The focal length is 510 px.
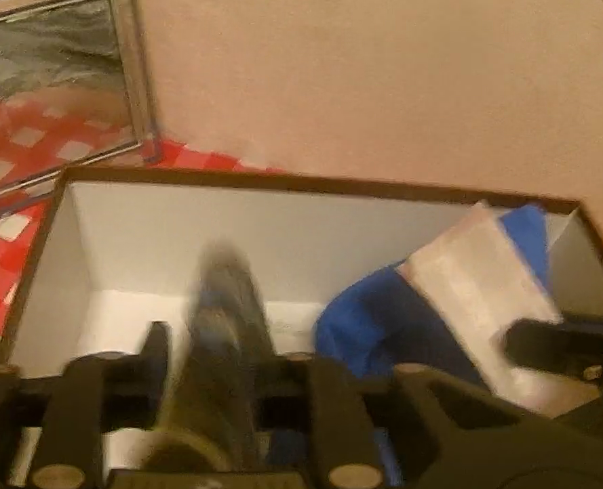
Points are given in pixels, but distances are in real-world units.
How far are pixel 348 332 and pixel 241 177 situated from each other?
104 millimetres

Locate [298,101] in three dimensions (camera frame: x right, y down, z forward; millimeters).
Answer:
(-1, -123, 426)

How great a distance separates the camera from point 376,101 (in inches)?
16.03

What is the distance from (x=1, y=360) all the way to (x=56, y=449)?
14.2cm

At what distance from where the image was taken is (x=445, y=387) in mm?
91

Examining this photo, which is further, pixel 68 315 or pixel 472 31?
pixel 472 31

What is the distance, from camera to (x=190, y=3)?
1.250 feet

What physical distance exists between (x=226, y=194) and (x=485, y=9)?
0.239 m

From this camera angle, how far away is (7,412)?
7.4 centimetres

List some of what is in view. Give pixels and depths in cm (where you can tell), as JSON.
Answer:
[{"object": "box", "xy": [87, 257], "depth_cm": 30.5}, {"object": "knitted sock", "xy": [222, 317]}]

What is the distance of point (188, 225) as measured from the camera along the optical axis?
29.5 centimetres

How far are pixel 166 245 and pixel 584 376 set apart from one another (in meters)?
0.245

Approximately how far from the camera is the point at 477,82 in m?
0.372

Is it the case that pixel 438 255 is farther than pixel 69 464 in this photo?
Yes

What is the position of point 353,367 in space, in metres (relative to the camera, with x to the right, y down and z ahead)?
(0.030, 0.067, 0.271)

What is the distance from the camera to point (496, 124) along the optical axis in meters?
0.391

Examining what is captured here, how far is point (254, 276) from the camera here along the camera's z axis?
33.4cm
